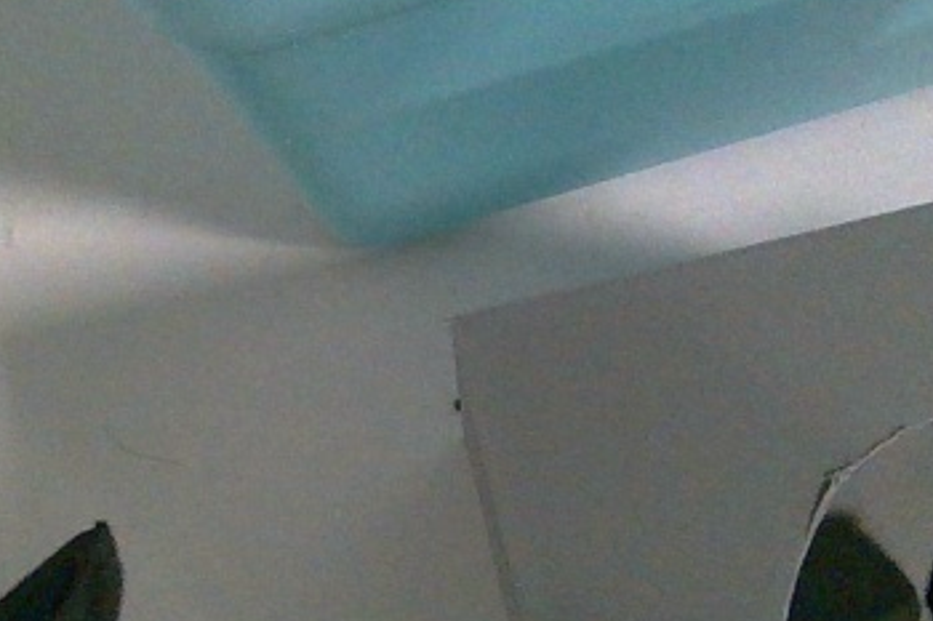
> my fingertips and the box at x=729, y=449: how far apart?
23 mm
